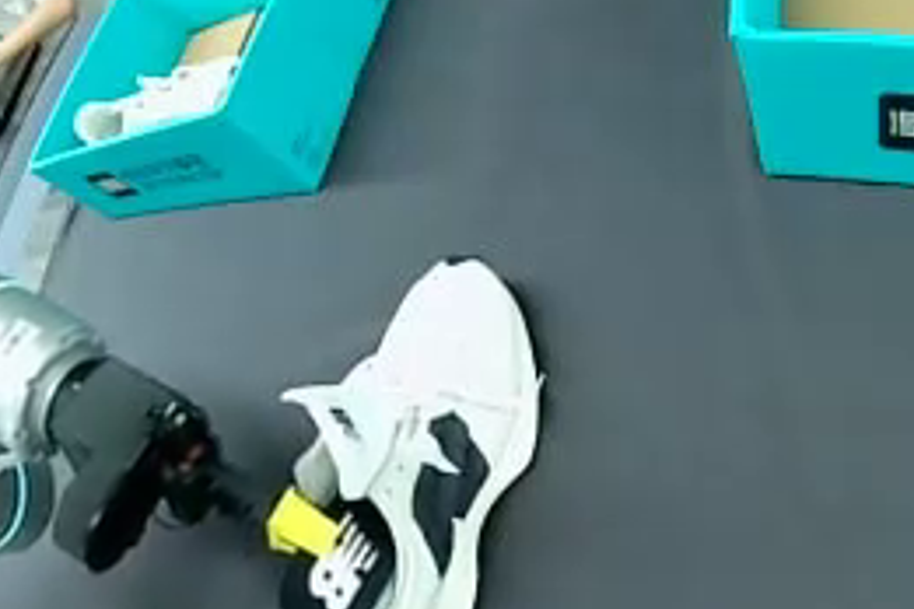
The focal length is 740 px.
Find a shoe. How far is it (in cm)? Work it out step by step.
Position in the image: (428, 432)
Edges: (297, 468), (521, 475)
Size in pixels = √((521 − 297)² + (475 − 468)²) = 224 px
Real size ≈ 14.4 cm
Distance from the camera = focal length × real size ÷ size in pixels = 740 × 14.4 ÷ 224 = 47.6 cm
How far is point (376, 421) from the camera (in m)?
0.41
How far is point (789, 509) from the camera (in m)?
0.40
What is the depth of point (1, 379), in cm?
38.0
